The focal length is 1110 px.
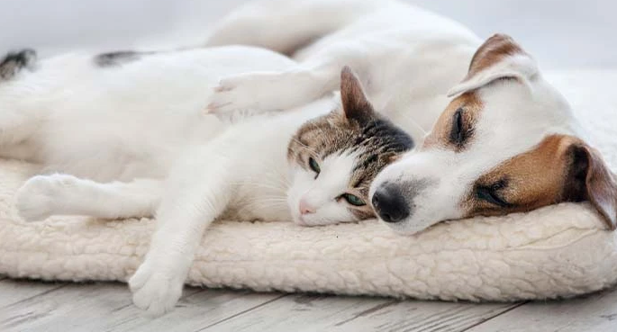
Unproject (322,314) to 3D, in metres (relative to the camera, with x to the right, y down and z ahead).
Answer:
(0.02, 0.27, 2.05)

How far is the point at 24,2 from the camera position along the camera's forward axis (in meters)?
4.19

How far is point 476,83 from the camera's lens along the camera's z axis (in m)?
2.09

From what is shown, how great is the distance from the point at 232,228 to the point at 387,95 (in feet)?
1.73

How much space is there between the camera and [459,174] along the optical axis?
6.55 feet

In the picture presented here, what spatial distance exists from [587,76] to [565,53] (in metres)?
0.76

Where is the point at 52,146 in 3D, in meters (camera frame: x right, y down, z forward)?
(-0.61, -0.05, 2.64)

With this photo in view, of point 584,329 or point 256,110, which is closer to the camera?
point 584,329

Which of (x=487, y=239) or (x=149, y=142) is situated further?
(x=149, y=142)

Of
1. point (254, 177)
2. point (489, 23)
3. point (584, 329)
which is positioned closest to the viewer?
point (584, 329)

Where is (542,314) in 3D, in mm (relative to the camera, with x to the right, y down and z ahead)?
(427, 271, 2041)

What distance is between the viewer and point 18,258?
2.24 meters

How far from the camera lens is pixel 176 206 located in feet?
7.26

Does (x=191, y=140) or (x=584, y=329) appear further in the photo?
(x=191, y=140)

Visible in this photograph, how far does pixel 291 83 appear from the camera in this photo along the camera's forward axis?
2.45 meters

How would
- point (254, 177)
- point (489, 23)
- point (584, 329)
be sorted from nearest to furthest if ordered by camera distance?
point (584, 329) → point (254, 177) → point (489, 23)

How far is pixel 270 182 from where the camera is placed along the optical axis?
92.1 inches

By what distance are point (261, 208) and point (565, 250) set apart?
0.65m

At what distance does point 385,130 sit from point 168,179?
47 cm

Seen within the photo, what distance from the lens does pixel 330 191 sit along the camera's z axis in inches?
86.7

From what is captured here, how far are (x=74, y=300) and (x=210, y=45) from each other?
4.06 feet

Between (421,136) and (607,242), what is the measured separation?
20.7 inches

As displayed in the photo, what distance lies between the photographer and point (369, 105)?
2.31 meters
